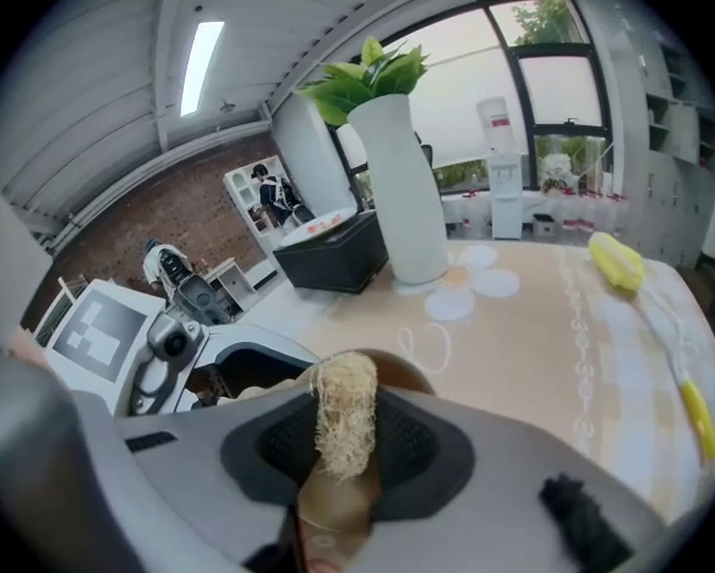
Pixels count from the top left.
* **viewer distance to pixel [424, 400]:** 8 centimetres.
* **measured distance pixel [290, 147] to pixel [496, 235]:** 360 centimetres.
* **closest between pixel [235, 184] and pixel [303, 169]:** Pixel [235, 184].
* **larger camera distance pixel [293, 179] or pixel [290, 147]:** Pixel [293, 179].
* **lens-to-pixel [469, 254] distance:** 28 centimetres.
